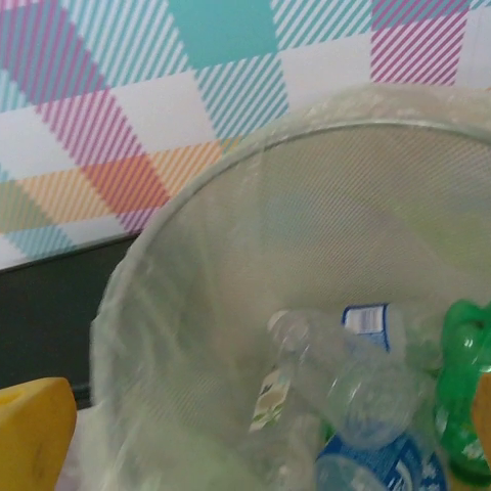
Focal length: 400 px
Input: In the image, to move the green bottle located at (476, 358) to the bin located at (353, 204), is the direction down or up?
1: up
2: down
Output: 1
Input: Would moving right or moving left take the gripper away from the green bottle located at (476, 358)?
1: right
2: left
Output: 2
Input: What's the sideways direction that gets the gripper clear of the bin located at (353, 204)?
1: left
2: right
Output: 1
